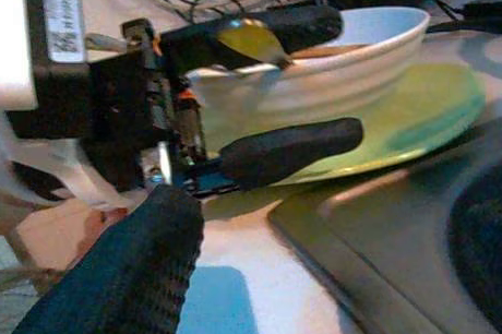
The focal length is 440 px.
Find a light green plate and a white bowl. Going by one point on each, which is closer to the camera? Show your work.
Light green plate: pixel (437, 99), depth ~ 31.1 cm
White bowl: pixel (318, 88), depth ~ 21.3 cm
Comparison: 21.3 < 31.1
Answer: white bowl
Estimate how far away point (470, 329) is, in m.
0.15
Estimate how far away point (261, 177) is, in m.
0.18
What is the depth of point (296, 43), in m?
0.19
